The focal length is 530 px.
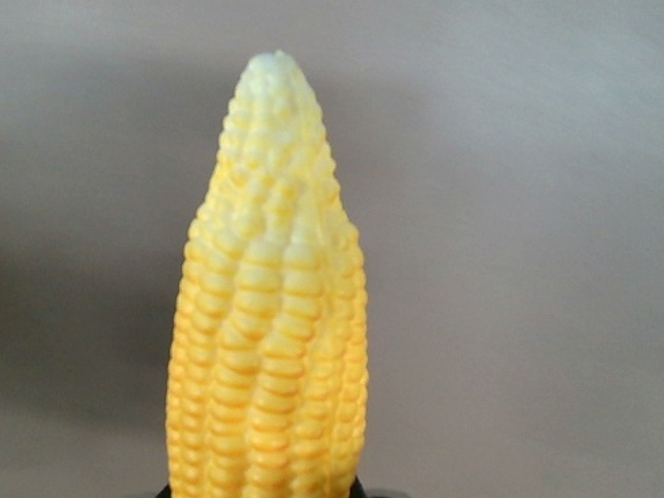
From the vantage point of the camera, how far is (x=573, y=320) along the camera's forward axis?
33.0 cm

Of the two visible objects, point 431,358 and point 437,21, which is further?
point 431,358

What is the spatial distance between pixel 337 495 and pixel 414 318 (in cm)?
23.4

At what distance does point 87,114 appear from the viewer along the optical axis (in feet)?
1.064

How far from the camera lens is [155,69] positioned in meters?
0.312

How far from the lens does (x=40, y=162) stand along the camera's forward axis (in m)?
0.337

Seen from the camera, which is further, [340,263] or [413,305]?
[413,305]

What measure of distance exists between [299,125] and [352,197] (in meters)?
0.220

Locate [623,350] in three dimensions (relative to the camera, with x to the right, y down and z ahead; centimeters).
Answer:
(18.3, 6.4, 33.3)

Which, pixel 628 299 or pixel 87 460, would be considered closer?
pixel 628 299

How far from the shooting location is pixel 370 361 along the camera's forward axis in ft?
1.163

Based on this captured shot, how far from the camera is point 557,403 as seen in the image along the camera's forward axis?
1.143 ft

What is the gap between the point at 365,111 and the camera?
0.307 meters

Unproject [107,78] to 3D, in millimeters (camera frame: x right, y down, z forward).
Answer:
(-136, -104, 316)

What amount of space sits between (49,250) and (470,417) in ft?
1.026

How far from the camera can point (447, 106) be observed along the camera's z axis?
0.990ft

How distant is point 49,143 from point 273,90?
28.8 cm

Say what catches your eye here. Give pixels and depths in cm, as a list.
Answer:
- corn (272, 350): 10.0 cm
